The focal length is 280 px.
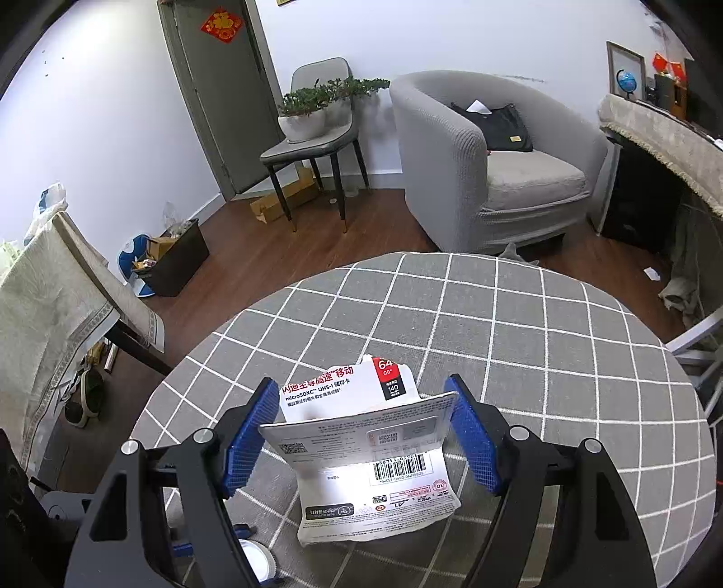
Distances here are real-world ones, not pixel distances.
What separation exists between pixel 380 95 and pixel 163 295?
158.4 centimetres

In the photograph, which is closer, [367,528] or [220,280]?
[367,528]

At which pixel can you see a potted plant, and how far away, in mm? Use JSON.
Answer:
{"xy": [316, 122], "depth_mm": 1048}

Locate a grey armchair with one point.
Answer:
(487, 158)

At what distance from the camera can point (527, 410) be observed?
0.131 metres

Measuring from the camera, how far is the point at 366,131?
1.301m

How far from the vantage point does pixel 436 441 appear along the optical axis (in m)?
0.118

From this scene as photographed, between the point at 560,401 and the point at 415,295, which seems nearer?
the point at 560,401

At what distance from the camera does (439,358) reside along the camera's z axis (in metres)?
0.168

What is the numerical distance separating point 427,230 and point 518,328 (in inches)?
32.20

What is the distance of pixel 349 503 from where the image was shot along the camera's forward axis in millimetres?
108

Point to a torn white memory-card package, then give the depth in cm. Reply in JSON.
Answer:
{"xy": [368, 448], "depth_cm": 11.2}

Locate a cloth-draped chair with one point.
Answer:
(49, 288)

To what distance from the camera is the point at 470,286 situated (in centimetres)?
20.2

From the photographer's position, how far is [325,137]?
1052 mm

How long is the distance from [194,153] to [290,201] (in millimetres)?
1049

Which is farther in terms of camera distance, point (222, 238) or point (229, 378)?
point (222, 238)

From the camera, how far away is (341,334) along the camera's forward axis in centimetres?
19.6

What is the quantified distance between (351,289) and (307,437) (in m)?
0.141

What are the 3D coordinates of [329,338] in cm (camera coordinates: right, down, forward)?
(-2.2, 2.4, 19.5)

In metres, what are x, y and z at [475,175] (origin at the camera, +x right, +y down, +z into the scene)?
(0.281, -0.319, 0.589)
